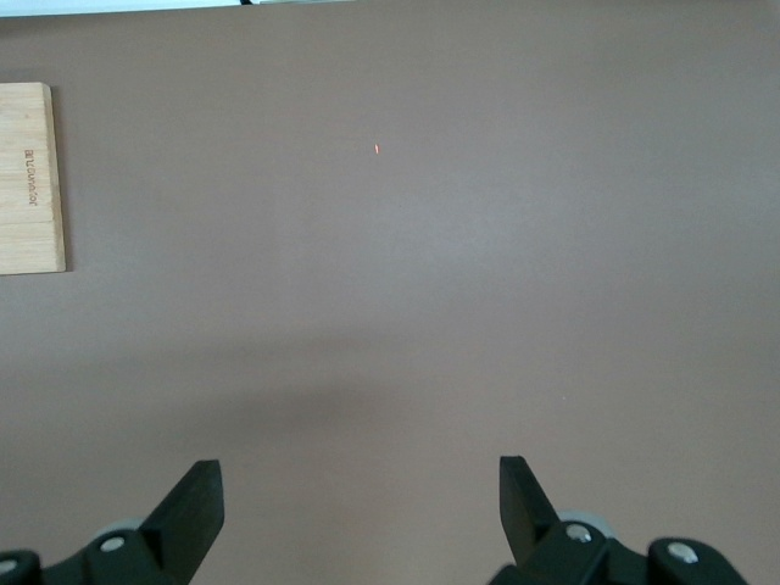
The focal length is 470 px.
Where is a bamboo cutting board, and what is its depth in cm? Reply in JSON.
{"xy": [31, 216], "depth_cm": 59.2}
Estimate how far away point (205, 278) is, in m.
0.62
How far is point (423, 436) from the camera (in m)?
0.63
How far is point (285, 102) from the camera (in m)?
0.61
